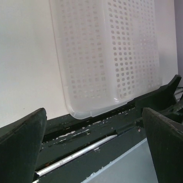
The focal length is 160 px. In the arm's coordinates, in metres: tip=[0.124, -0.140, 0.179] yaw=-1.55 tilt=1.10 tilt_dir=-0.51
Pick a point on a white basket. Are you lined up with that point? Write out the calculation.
White basket: at (105, 49)
Going straight down, the gripper lands at: (22, 103)
Gap right in the image ≈ 0.102 m
Gap up in the image ≈ 0.089 m
Image right, in the arm's axes = (cos(yaw), sin(yaw)) = (cos(-1.55), sin(-1.55)) = (0.021, -1.000)
Image up, in the arm's axes = (-sin(yaw), cos(yaw)) = (1.000, 0.021)
Move = gap right × image right + gap up × image up = 0.102 × (0.021, -1.000) + 0.089 × (1.000, 0.021) = (0.091, -0.100) m
New position = tip + move = (0.124, -0.140) + (0.091, -0.100) = (0.215, -0.240) m
Length of the move = √(0.091² + (-0.100)²) = 0.135 m
Lined up (within 0.02 m)? 0.135 ≥ 0.02, so no
